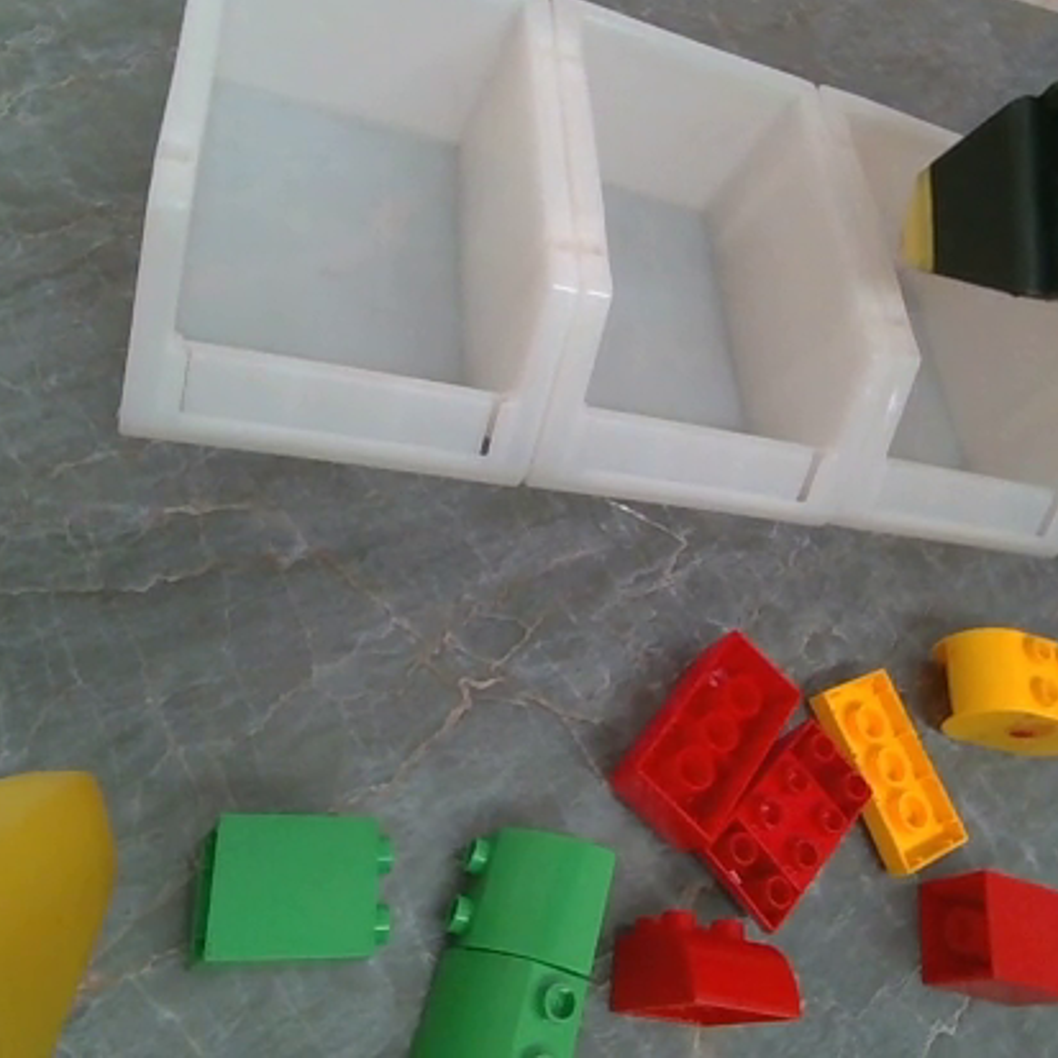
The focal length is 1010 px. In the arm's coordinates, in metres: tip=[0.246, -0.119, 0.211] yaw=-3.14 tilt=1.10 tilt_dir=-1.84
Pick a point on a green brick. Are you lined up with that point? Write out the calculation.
Green brick: at (495, 1005)
Spot straight below the gripper: (231, 996)
Error right in the picture ≈ 0.060 m
Error up in the picture ≈ -0.002 m
Picture right, in the arm's axes = (cos(yaw), sin(yaw)) = (cos(-3.14), sin(-3.14)) = (-1.000, -0.002)
Picture up, in the arm's axes = (-sin(yaw), cos(yaw)) = (0.002, -1.000)
Move = error right · picture right + error up · picture up = 0.060 · (-1.000, -0.002) + (-0.002) · (0.002, -1.000) = (-0.060, 0.002) m
Target = tip + move = (0.246, -0.119) + (-0.060, 0.002) = (0.186, -0.117) m
Length of the move = √((-0.060)² + 0.002²) = 0.060 m
Lined up (within 0.02 m)? 0.060 ≥ 0.02, so no
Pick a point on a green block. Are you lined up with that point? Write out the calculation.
Green block: at (290, 879)
Spot straight below the gripper: (231, 996)
Error right in the picture ≈ 0.004 m
Error up in the picture ≈ 0.022 m
Picture right, in the arm's axes = (cos(yaw), sin(yaw)) = (cos(-3.14), sin(-3.14)) = (-1.000, -0.002)
Picture up, in the arm's axes = (-sin(yaw), cos(yaw)) = (0.002, -1.000)
Move = error right · picture right + error up · picture up = 0.004 · (-1.000, -0.002) + 0.022 · (0.002, -1.000) = (-0.004, -0.022) m
Target = tip + move = (0.246, -0.119) + (-0.004, -0.022) = (0.242, -0.141) m
Length of the move = √((-0.004)² + (-0.022)²) = 0.022 m
Lined up (within 0.02 m)? 0.022 ≥ 0.02, so no
